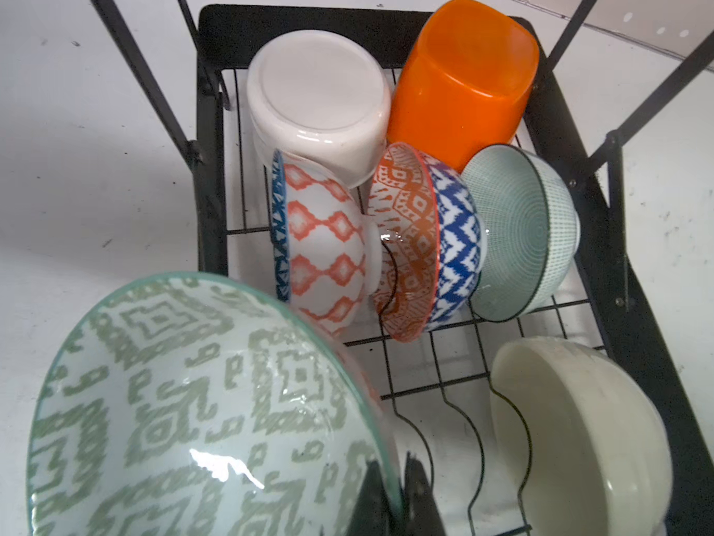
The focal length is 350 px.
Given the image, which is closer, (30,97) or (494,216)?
(494,216)

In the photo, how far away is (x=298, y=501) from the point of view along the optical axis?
132 mm

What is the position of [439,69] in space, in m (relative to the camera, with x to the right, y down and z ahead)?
(0.057, -0.124, 0.234)

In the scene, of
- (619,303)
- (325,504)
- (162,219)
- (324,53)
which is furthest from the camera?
(162,219)

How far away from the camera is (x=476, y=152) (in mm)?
257

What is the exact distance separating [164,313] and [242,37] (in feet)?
0.86

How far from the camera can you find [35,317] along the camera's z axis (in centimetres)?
26.2

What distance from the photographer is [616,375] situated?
0.16 meters

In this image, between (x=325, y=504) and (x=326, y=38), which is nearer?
(x=325, y=504)

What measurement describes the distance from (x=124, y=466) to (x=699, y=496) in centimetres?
30.2

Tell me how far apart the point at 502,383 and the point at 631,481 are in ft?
0.34

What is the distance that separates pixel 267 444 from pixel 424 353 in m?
0.15

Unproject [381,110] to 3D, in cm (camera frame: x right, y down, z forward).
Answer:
(1.9, -10.4, 25.1)

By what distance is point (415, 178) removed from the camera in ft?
0.81

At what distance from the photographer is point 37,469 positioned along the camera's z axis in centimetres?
11.6

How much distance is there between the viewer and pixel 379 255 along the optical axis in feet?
0.68

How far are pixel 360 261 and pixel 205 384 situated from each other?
0.285ft

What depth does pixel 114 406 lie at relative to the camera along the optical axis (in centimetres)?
12.7

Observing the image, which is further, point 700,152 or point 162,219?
point 700,152

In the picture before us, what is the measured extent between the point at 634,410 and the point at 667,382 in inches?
3.82

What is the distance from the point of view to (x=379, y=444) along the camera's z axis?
3.10 inches

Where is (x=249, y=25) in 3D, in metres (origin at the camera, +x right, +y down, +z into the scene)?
(-0.082, -0.178, 0.292)

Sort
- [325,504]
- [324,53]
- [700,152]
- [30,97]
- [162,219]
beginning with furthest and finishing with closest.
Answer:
[700,152], [30,97], [162,219], [324,53], [325,504]
